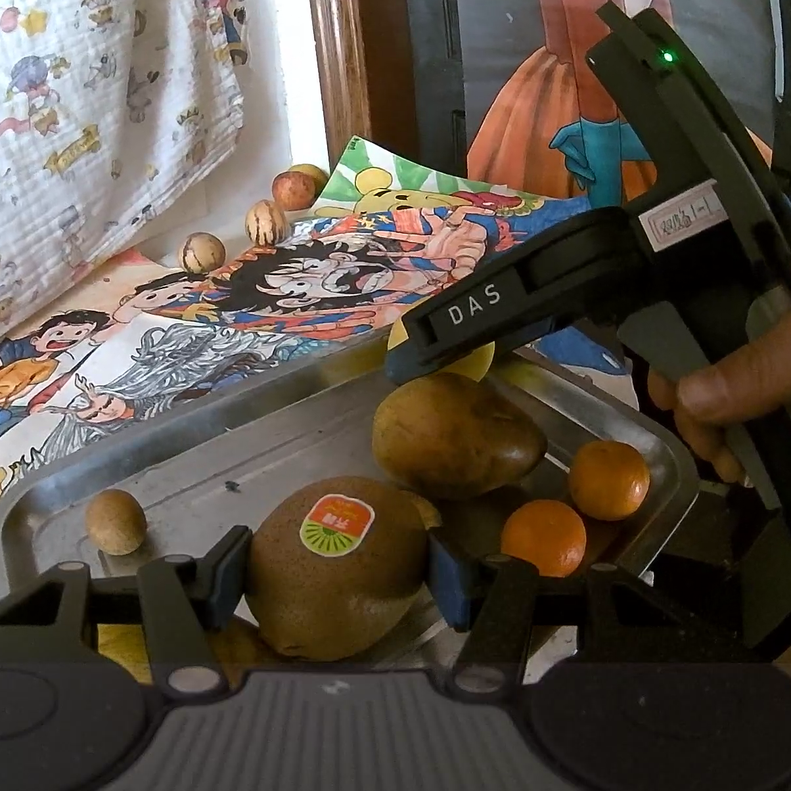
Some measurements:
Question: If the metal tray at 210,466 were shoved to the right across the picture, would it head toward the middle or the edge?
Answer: the middle

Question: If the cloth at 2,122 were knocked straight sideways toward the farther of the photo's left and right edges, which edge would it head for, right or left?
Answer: right

